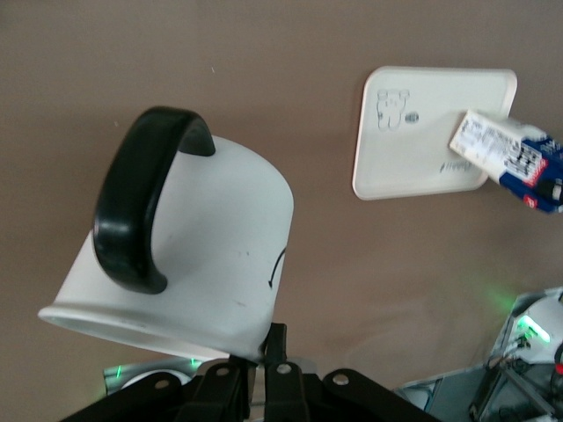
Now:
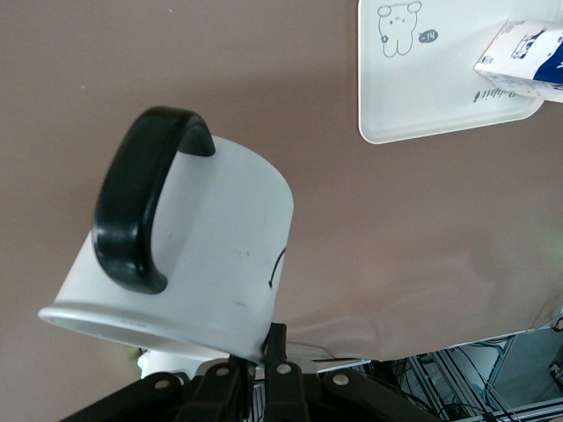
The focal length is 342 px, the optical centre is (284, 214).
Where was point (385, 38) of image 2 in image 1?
[381, 115]
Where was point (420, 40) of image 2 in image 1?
[406, 120]
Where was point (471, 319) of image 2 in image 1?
[422, 359]
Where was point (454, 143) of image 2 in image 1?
[423, 203]
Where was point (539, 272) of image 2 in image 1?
[477, 317]
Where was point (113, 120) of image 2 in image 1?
hidden
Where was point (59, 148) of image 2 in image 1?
[79, 175]
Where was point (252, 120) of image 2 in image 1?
hidden
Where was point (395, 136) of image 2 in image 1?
[379, 194]
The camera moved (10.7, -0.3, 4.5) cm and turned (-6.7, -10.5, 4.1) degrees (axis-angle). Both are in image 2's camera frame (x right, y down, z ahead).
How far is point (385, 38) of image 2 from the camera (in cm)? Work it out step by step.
In image 1: (381, 115)
Lens distortion: small
Corrected for the turn = (381, 115) rotated by (6.7, 10.5, -4.1) degrees = (450, 51)
Parallax in x = 450 − 385 = 65 px
Pixels from centre = 450 − 284 = 166 px
Depth = (focal length × move right − pixels from centre × move ahead) ÷ parallax = (342 × 10.7 − 166 × 4.5) ÷ 65 = (3659.4 − 747) ÷ 65 = 2912.4 ÷ 65 = 44.8 cm
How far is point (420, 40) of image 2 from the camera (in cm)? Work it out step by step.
In image 1: (406, 120)
Lens distortion: small
Corrected for the turn = (406, 120) rotated by (6.7, 10.5, -4.1) degrees = (480, 52)
Parallax in x = 480 − 420 = 60 px
Pixels from centre = 480 − 284 = 196 px
Depth = (focal length × move right − pixels from centre × move ahead) ÷ parallax = (342 × 10.7 − 196 × 4.5) ÷ 60 = (3659.4 − 882) ÷ 60 = 2777.4 ÷ 60 = 46.3 cm
